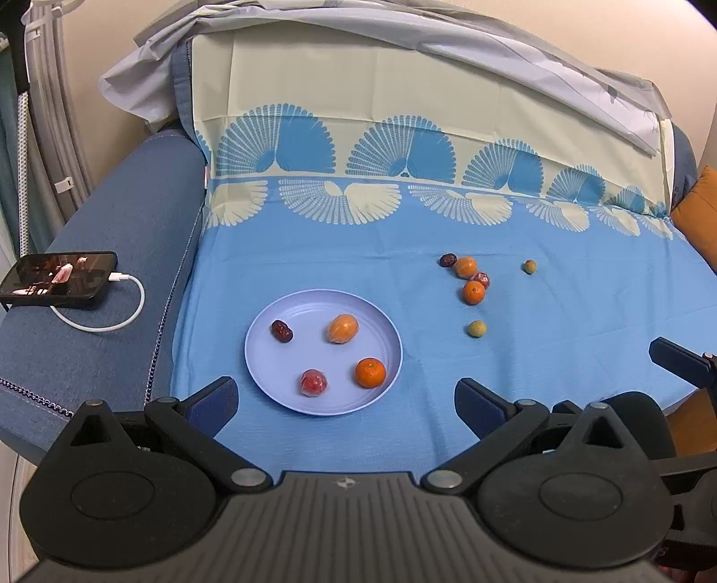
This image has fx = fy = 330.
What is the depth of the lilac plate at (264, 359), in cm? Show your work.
Physical size ~ 19.9 cm
Edges: (244, 352), (402, 352)
Size in pixels = 402 - 244 = 158 px
Depth = focal length * physical size / size in pixels = 330 * 19.9 / 158 = 41.6 cm
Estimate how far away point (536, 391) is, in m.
0.397
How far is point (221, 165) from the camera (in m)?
0.636
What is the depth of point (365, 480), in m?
0.060
